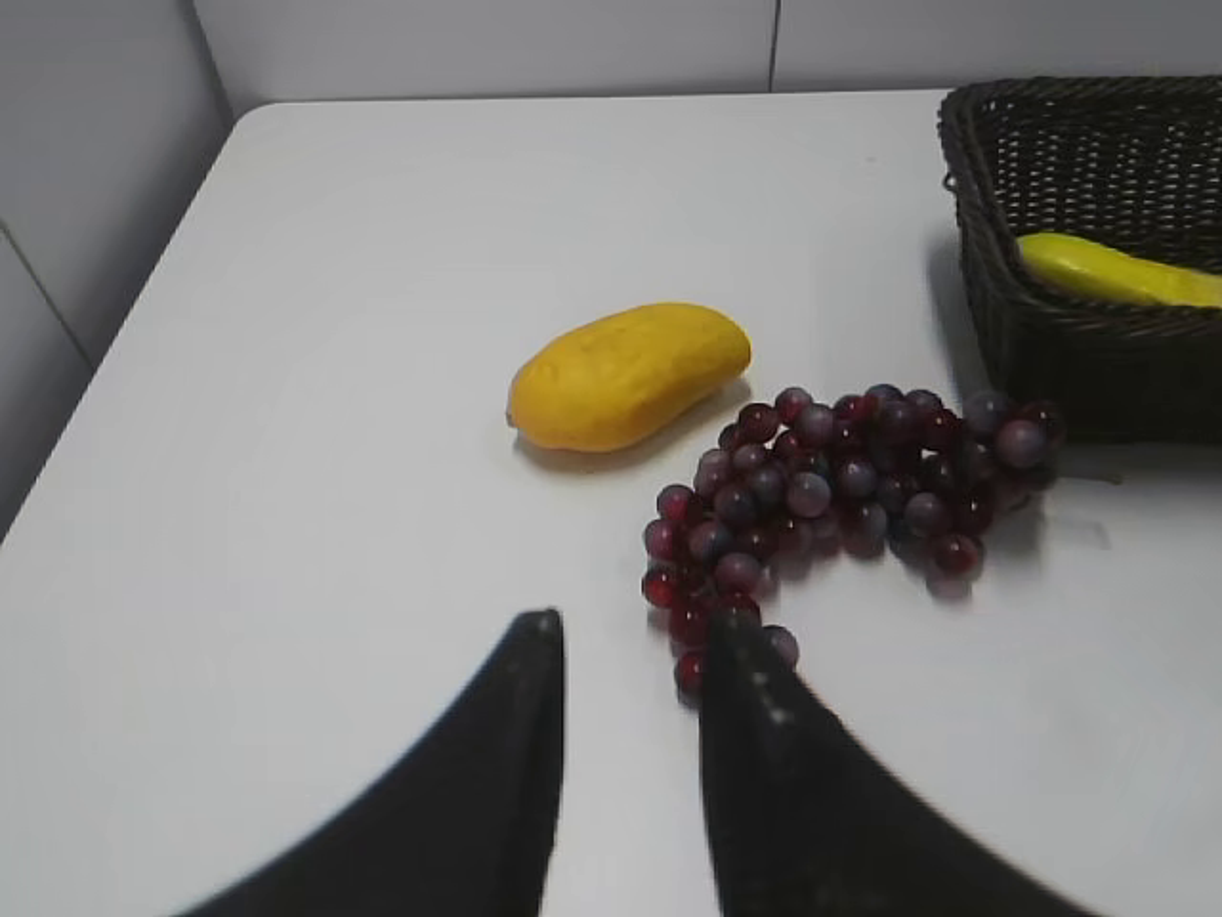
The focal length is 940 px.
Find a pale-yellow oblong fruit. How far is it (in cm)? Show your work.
Location: (631, 375)
Opposite edges: (519, 430), (734, 323)
Span in pixels = √((734 − 519)² + (430 − 323)²) = 240 px
Actual span ≈ 11.3 cm
Distance = focal length × actual span ÷ span in pixels = 940 × 11.3 ÷ 240 = 44.3 cm
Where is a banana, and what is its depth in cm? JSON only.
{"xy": [1117, 274], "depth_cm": 46.3}
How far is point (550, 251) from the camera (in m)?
0.55
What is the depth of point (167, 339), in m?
0.50
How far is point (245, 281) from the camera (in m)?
0.53
